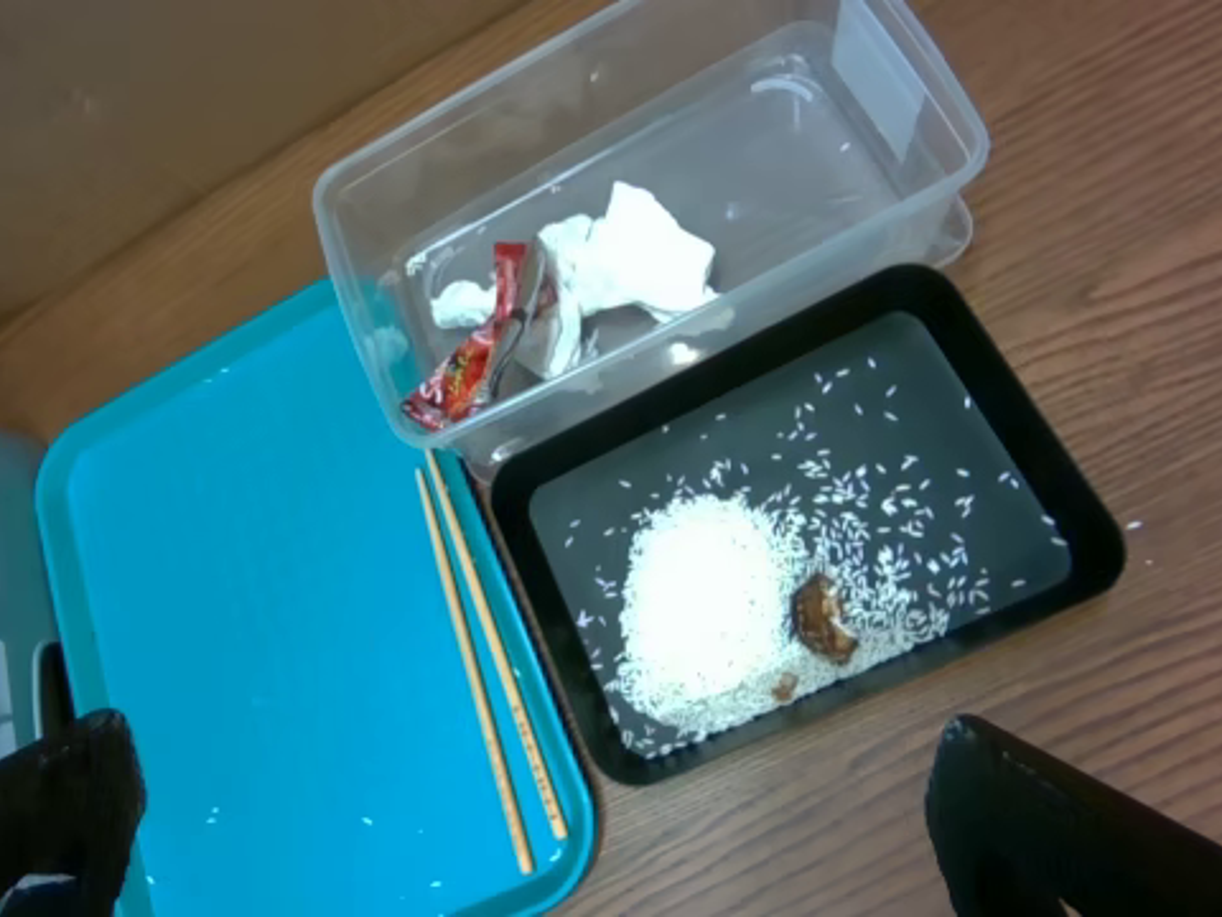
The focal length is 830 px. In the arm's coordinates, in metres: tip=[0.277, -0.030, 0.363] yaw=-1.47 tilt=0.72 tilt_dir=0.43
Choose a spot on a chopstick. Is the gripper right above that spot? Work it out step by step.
Chopstick: at (444, 564)
Where the gripper would land: (720, 686)
Offset right in the image ≈ -0.161 m
Offset up in the image ≈ 0.070 m
Image right, in the arm's axes = (cos(yaw), sin(yaw)) = (cos(-1.47), sin(-1.47)) = (0.101, -0.995)
Image up, in the arm's axes = (-sin(yaw), cos(yaw)) = (0.995, 0.101)
Move = offset right · image right + offset up · image up = -0.161 · (0.101, -0.995) + 0.070 · (0.995, 0.101) = (0.053, 0.167) m
New position = tip + move = (0.277, -0.030) + (0.053, 0.167) = (0.330, 0.137) m
Distance to move = √(0.053² + 0.167²) = 0.175 m
Lined up (within 0.02 m)? 0.175 ≥ 0.02, so no
